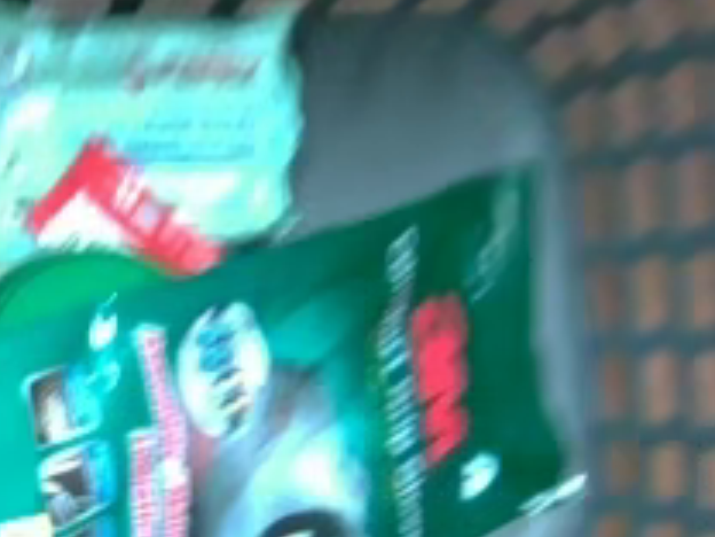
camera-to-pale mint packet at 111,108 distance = 331 millimetres.
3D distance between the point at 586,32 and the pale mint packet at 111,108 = 176 millimetres.
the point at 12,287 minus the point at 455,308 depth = -87 millimetres.
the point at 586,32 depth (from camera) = 410 millimetres.
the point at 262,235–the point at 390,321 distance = 51 millimetres.
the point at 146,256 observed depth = 336 millimetres.
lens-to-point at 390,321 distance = 351 millimetres.
